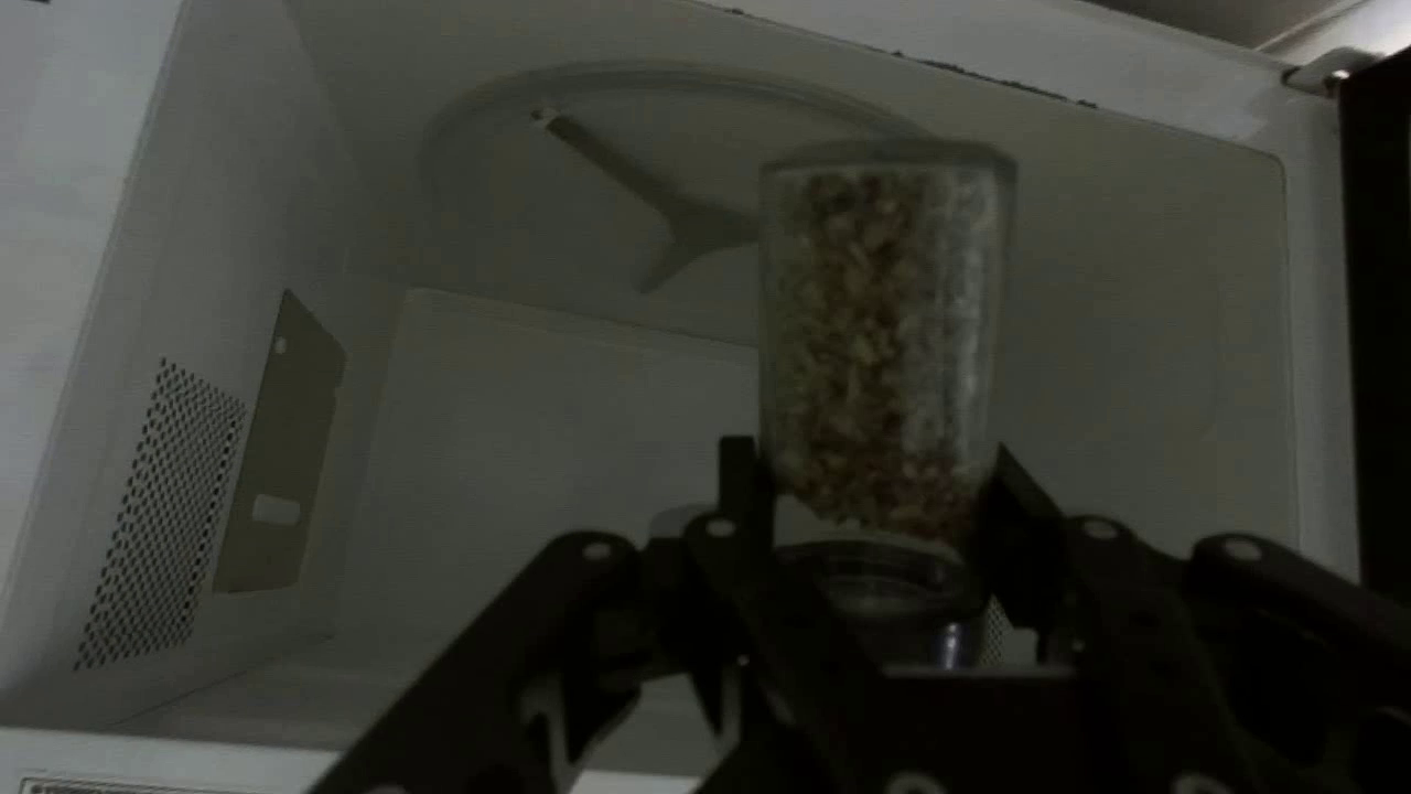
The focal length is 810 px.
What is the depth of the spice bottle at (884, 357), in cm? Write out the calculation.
Real size ≈ 7.7 cm
Opposite edges: (881, 612), (888, 143)
Size in pixels = √((888 - 881)² + (612 - 143)²) = 469 px
Depth = focal length · real size / size in pixels = 810 · 7.7 / 469 = 13.3 cm
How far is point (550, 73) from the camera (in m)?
0.293
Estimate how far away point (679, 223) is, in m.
0.405
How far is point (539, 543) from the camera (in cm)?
53.2
